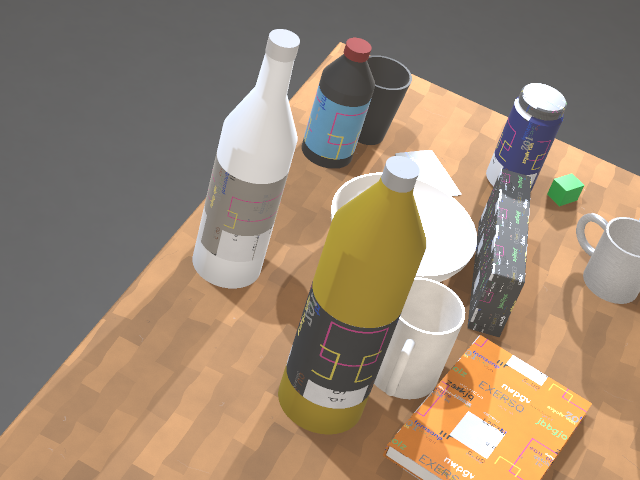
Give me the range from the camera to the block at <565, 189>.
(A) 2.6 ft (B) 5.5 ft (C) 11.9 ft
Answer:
(B)
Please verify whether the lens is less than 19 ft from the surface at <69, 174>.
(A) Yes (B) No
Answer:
(A)
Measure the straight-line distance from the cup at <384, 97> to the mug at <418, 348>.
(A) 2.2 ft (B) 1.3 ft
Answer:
(B)
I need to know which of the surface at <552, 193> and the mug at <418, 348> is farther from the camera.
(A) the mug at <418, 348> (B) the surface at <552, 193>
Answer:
(B)
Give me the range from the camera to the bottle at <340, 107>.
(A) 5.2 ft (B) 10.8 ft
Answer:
(A)
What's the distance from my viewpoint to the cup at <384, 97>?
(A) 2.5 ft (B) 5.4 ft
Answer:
(B)
